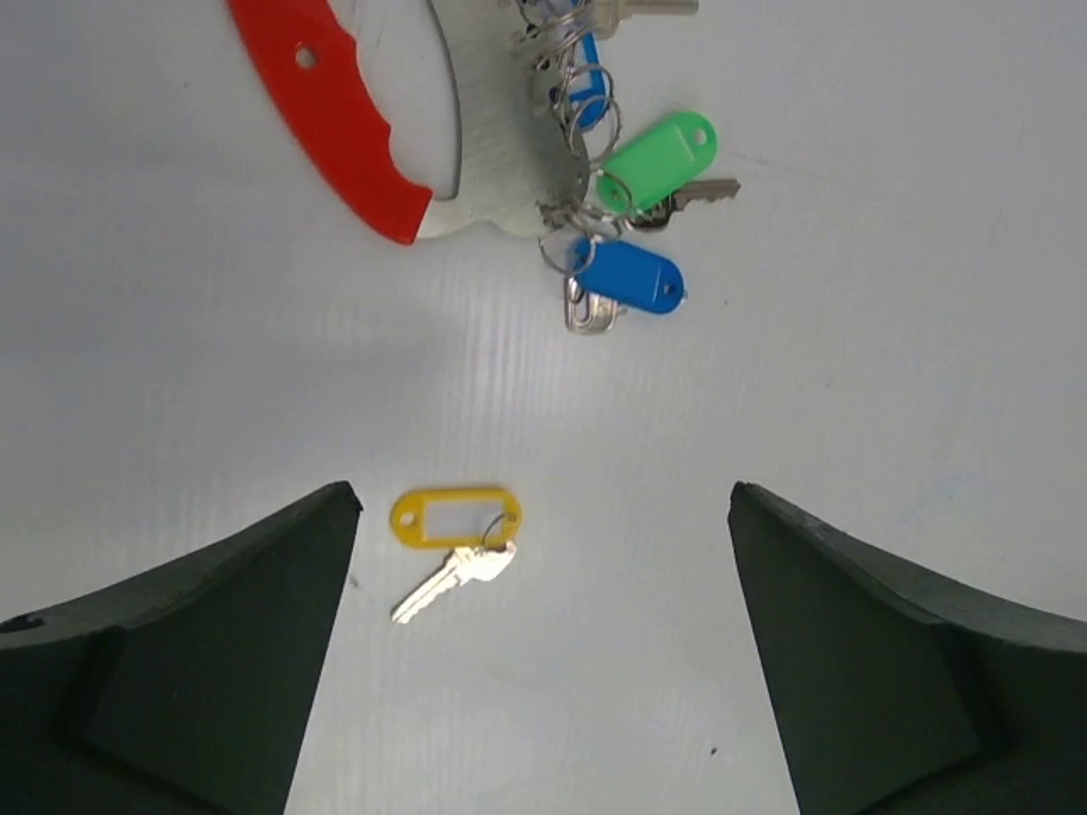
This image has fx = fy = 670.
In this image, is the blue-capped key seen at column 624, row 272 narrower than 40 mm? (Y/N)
Y
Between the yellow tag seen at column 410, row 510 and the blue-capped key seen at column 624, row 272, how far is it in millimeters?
Roughly 116 mm
